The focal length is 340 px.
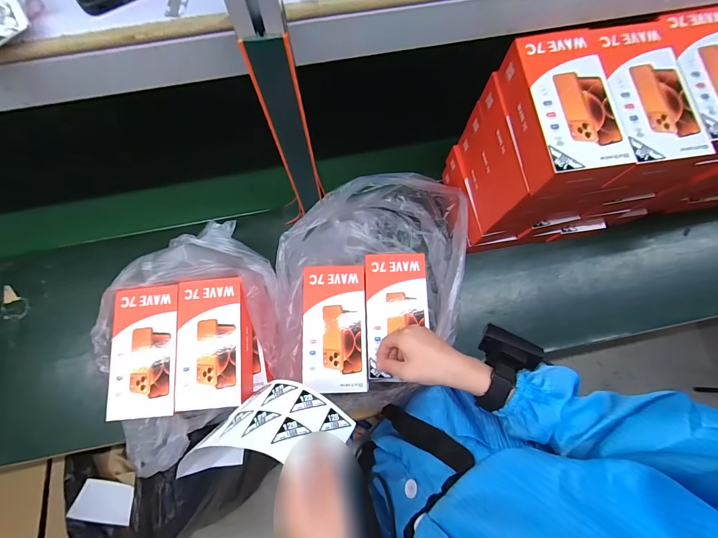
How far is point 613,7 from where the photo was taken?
0.397m

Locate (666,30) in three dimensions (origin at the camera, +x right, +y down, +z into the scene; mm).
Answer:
(384, -298, 422)

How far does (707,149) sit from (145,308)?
740mm

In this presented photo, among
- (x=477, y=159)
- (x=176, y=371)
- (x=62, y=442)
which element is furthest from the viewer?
(x=62, y=442)

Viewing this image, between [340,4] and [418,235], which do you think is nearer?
[340,4]

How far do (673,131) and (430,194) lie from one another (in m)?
0.323

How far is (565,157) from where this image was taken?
37.1 centimetres

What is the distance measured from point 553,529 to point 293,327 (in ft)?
1.260

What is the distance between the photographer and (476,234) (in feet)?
2.110

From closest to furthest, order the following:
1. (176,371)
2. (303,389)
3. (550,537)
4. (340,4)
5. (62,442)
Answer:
(550,537), (340,4), (303,389), (176,371), (62,442)

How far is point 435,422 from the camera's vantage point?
47.4cm

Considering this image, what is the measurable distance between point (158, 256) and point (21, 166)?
0.546 metres

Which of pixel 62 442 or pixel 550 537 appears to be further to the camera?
pixel 62 442

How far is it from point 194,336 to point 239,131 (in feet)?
1.618

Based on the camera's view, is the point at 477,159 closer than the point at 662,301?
Yes

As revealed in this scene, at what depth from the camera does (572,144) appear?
37.4 centimetres

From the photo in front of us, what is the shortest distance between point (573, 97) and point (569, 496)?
1.320ft

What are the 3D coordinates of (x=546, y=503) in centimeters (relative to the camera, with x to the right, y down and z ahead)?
(13.4, 16.7, 24.1)

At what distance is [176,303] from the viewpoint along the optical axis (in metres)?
0.493

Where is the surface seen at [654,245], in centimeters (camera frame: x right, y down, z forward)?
(65.1, -5.2, 74.6)

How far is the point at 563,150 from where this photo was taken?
0.373 meters

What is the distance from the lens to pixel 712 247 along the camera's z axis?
2.439 feet

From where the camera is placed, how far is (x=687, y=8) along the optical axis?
1.385ft
